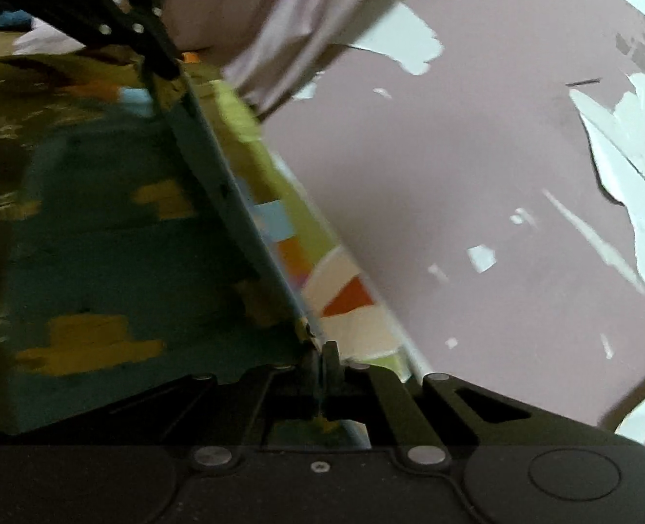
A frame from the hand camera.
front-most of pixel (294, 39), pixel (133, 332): pixel (133, 332)
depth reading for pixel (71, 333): 185 millimeters
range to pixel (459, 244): 367 millimeters
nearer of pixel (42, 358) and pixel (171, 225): pixel (42, 358)
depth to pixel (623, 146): 238 millimeters
